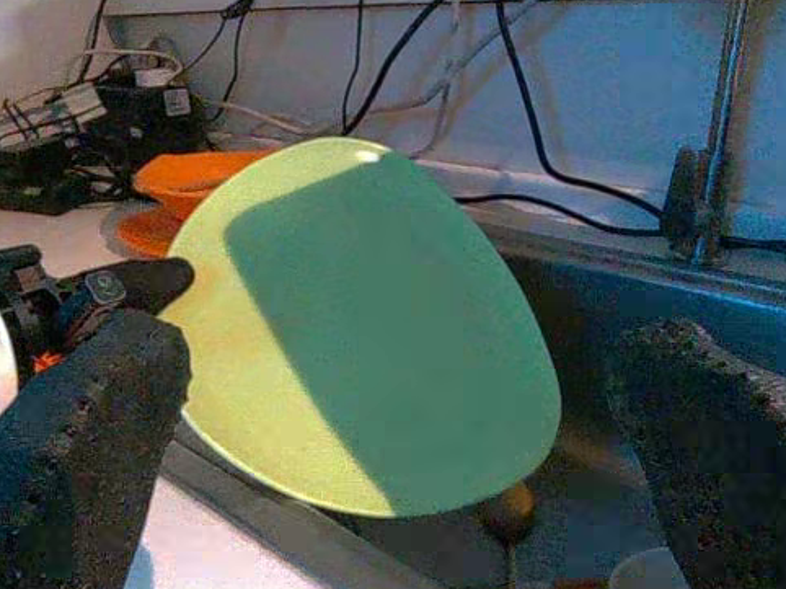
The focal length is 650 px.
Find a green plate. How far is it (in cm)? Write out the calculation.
Location: (375, 372)
Edge pixels: (235, 176), (455, 506)
Size in pixels = √((455 − 235)² + (506 − 176)²) = 397 px
Physical size ≈ 21.7 cm
Distance from the camera = focal length × physical size / size in pixels = 650 × 21.7 / 397 = 35.5 cm
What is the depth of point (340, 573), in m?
0.255
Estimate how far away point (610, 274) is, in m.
0.507
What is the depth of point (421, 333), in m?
0.393
